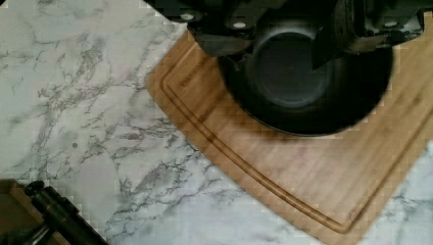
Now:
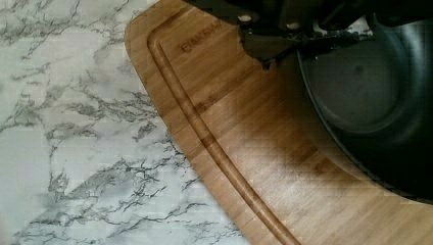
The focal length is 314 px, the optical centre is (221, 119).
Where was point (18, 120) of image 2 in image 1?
[92, 152]
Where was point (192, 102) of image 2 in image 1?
[196, 116]
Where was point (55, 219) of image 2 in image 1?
[128, 208]
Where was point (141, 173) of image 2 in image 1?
[175, 168]
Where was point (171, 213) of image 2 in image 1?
[199, 189]
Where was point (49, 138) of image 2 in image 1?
[113, 159]
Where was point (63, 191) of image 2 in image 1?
[130, 189]
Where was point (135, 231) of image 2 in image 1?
[179, 205]
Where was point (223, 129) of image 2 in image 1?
[219, 128]
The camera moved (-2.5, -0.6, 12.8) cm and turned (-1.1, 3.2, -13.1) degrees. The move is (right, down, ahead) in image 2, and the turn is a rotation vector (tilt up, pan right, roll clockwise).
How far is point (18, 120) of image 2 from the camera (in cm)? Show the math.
Same point in image 1: (92, 152)
Lens distortion: small
With the camera's turn undone = (92, 152) rotated by (1.1, -3.2, 13.1) degrees = (68, 114)
Parallax in x = 68 - 18 = 50 px
Pixels from centre = 68 - 221 = -153 px
Depth = (focal length × move right - pixels from centre × move ahead) / parallax = (314 × (-2.5) - (-153) × 12.8) / 50 = (-785 - (-1958.4)) / 50 = 1173.4 / 50 = 23.5 cm
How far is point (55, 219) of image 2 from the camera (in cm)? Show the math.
Same point in image 1: (128, 208)
Lens distortion: small
With the camera's turn undone = (128, 208) rotated by (1.1, -3.2, 13.1) degrees = (92, 178)
Parallax in y = 178 - 219 = -41 px
Pixels from centre = 178 - 119 = 59 px
Depth = (focal length × move down - pixels from centre × move ahead) / parallax = (314 × (-0.6) - 59 × 12.8) / (-41) = (-188.4 - 755.2) / (-41) = -943.6 / (-41) = 23.0 cm
